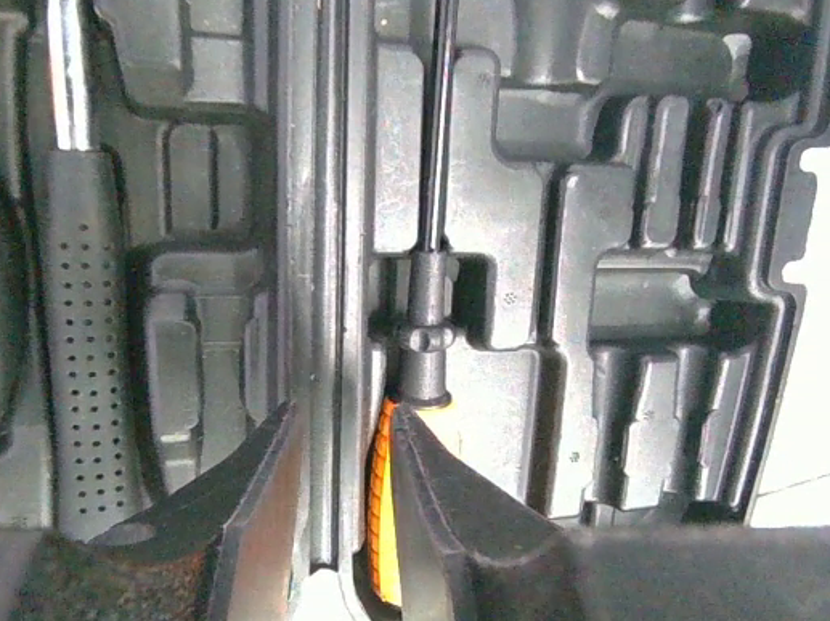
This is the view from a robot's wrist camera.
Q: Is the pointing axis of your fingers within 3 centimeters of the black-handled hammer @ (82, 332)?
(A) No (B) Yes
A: (A)
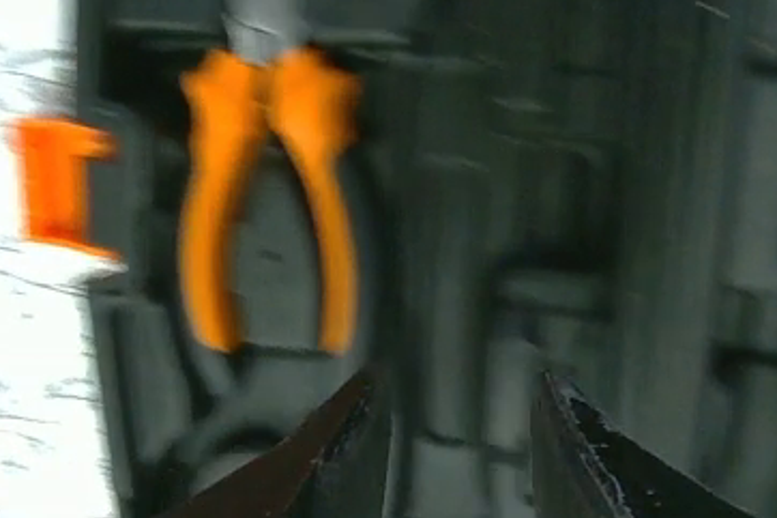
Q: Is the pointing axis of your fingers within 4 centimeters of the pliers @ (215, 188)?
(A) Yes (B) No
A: (B)
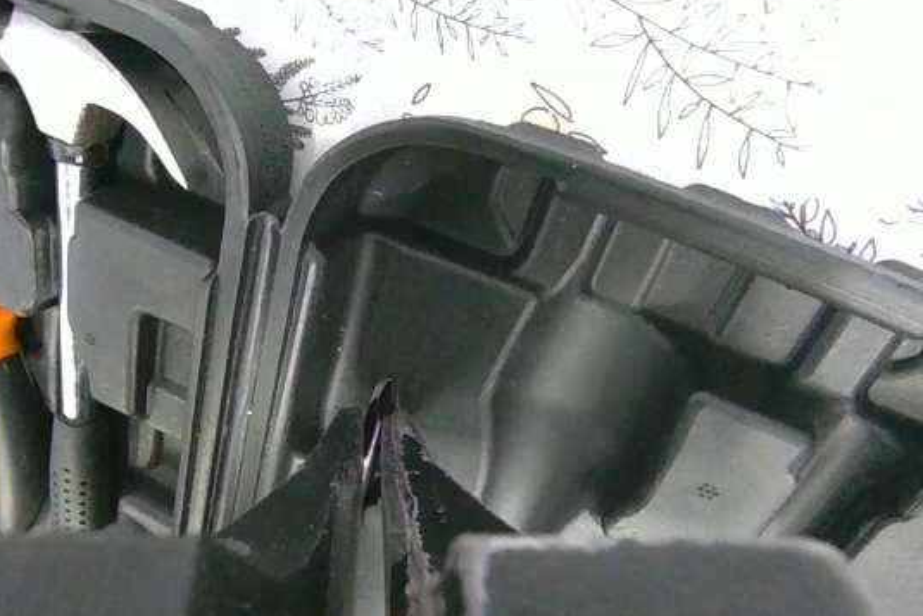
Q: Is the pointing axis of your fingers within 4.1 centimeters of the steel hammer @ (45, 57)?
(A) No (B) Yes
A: (A)
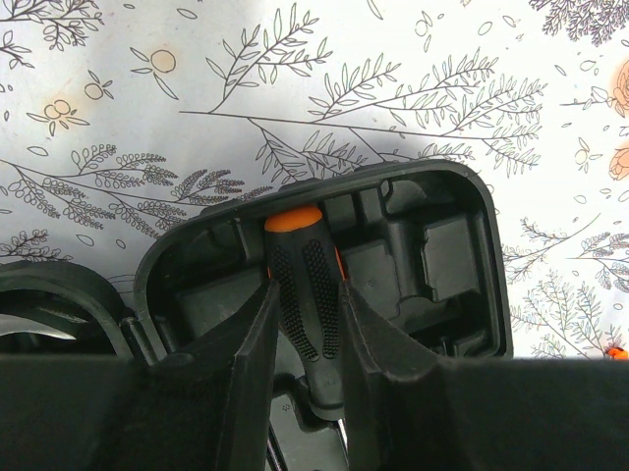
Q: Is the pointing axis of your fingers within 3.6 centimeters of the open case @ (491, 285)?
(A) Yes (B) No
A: (B)
